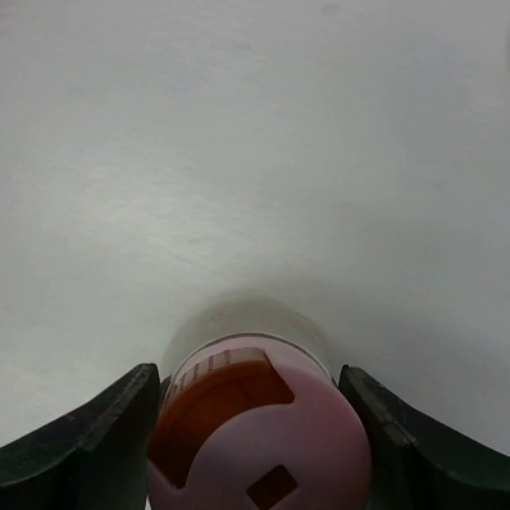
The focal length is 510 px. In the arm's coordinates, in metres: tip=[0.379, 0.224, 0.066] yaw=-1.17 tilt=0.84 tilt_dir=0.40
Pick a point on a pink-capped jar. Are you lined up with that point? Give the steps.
Pink-capped jar: pixel (264, 481)
Where the gripper would land, going straight down: (248, 376)
Offset right in the image: about 0.005 m
Offset up in the image: about -0.015 m
Image right, in the arm's axes = (cos(yaw), sin(yaw)) = (cos(-1.17), sin(-1.17)) = (0.390, -0.921)
Image up, in the arm's axes = (-sin(yaw), cos(yaw)) = (0.921, 0.390)
Move = offset right * image right + offset up * image up = 0.005 * (0.390, -0.921) + (-0.015) * (0.921, 0.390) = (-0.012, -0.010) m
Goal = tip + move = (0.379, 0.224) + (-0.012, -0.010) = (0.367, 0.214) m
Length of the move = sqrt((-0.012)^2 + (-0.010)^2) = 0.016 m
Lined up (within 0.02 m)? 0.016 < 0.02, so yes
